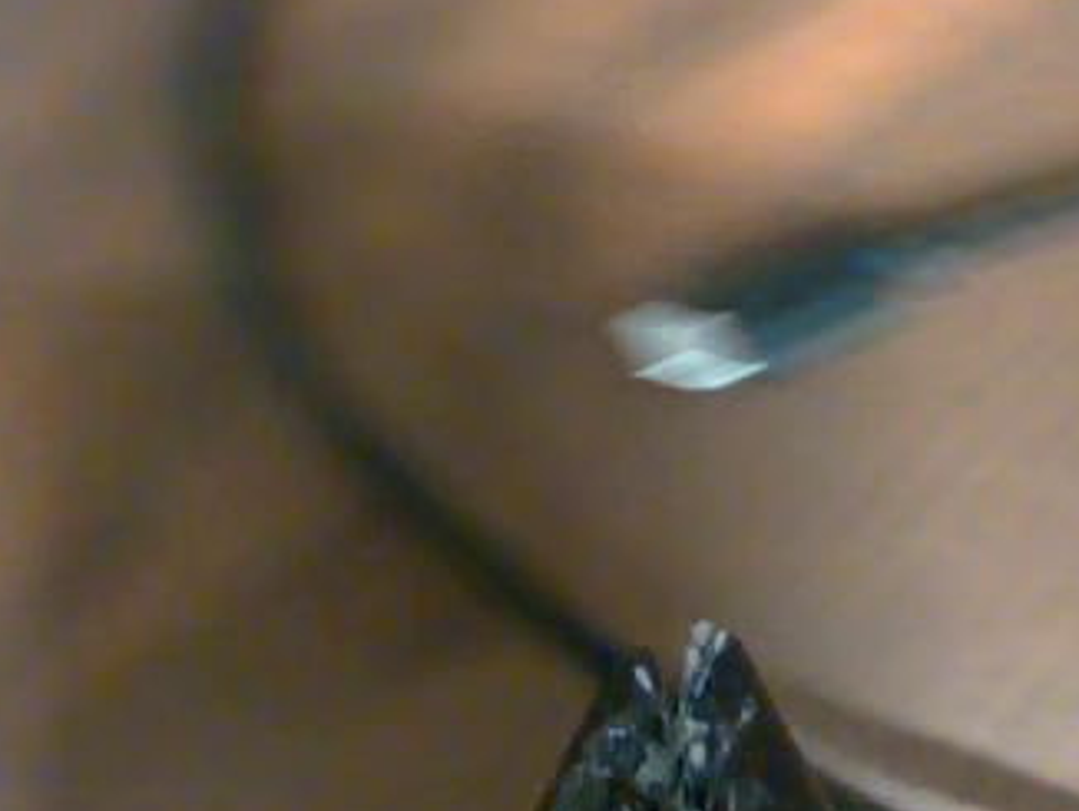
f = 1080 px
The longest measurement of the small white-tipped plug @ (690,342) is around 1.7 cm.
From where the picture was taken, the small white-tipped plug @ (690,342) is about 12.1 cm away.
